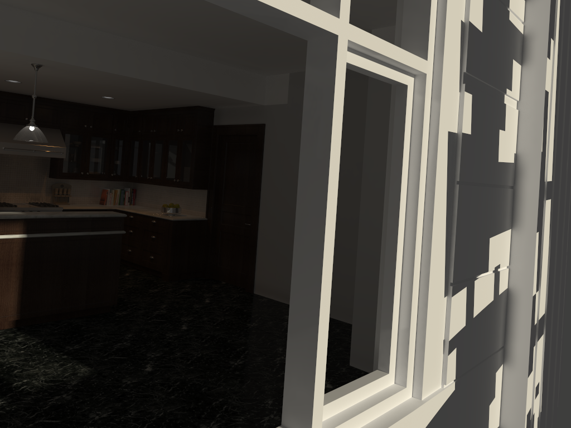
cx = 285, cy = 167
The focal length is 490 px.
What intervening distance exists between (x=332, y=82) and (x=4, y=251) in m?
4.05

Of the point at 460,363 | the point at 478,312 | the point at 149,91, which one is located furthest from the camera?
the point at 149,91

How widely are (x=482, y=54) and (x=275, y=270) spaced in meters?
4.41

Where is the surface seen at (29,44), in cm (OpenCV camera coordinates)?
(-239, -115, 459)

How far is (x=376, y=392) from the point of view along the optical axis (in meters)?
2.31

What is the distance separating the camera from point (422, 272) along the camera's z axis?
245 cm

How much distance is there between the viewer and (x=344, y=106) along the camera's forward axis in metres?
5.86

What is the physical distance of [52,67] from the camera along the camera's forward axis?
5106 mm

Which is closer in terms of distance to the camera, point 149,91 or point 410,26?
point 410,26

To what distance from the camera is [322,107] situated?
1909mm

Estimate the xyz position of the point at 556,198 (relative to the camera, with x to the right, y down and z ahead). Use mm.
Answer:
(2003, 230, 3634)

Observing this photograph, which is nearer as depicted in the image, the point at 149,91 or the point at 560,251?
the point at 560,251

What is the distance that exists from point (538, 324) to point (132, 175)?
686 cm

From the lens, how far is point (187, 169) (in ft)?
24.5

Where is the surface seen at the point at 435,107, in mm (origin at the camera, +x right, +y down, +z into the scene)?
(749, -300, 2453)

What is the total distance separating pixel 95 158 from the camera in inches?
327

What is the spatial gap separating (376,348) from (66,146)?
6801mm

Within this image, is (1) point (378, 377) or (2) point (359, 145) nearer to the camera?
(1) point (378, 377)

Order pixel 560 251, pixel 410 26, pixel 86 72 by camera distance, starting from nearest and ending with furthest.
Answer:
pixel 410 26 → pixel 560 251 → pixel 86 72

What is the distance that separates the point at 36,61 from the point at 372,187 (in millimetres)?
3456

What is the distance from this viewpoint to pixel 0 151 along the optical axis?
6967mm

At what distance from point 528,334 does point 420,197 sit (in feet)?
5.04

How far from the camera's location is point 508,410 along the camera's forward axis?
3264 millimetres
